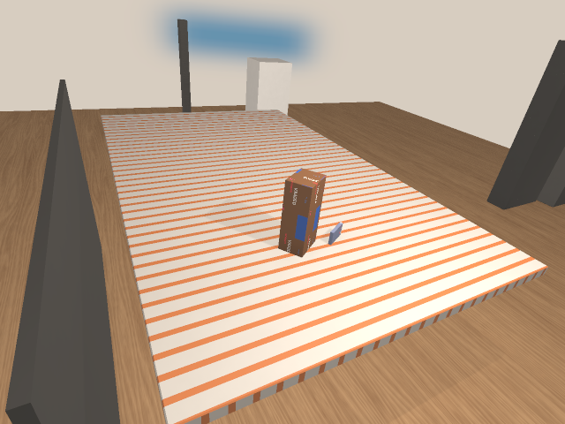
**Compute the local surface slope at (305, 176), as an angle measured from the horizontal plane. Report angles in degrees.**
Approximately 0°.

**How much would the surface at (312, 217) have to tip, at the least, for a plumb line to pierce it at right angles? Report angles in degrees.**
Approximately 89°.

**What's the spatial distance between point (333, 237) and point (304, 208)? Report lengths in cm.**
Approximately 15.8 centimeters.

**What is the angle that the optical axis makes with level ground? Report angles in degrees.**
Approximately 30°.

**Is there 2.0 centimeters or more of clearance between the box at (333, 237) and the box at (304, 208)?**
Yes.

